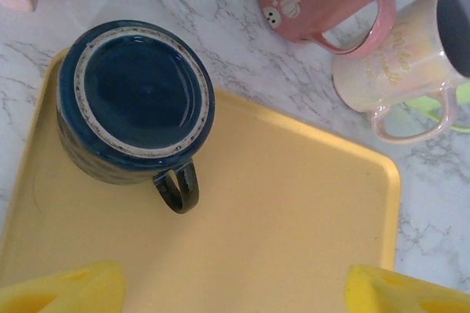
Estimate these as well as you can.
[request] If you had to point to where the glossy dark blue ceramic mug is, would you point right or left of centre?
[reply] left
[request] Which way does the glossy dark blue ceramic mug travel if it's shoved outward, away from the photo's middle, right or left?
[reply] left
